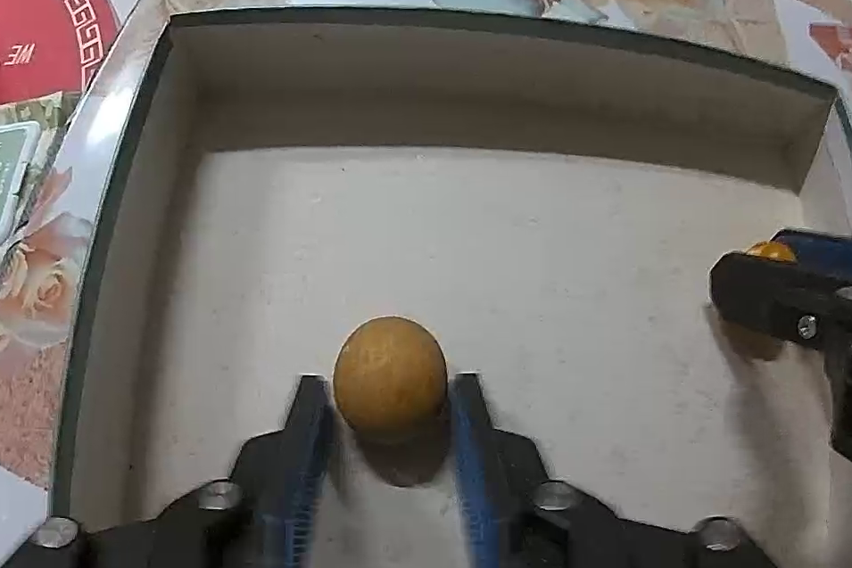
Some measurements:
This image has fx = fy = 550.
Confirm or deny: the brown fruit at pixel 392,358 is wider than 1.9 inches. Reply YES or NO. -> NO
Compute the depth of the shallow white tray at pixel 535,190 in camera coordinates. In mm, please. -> 152 millimetres
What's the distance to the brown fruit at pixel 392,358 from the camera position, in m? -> 0.112 metres
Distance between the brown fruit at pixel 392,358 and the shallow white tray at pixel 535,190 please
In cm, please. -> 7.0 centimetres
